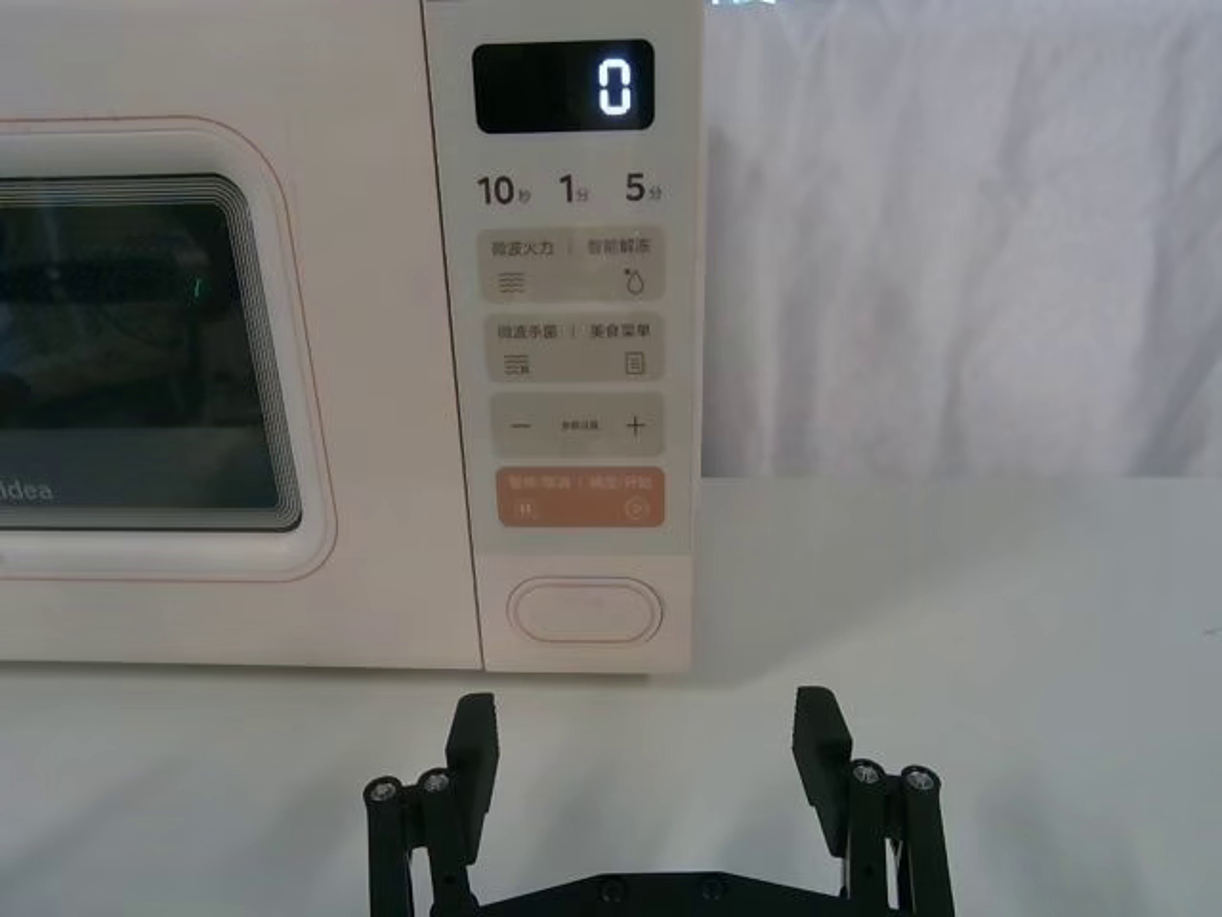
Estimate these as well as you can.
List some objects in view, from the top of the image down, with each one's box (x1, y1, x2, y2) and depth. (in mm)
1. white microwave oven: [0, 0, 703, 672], 249 mm
2. white curtain: [705, 0, 1222, 478], 520 mm

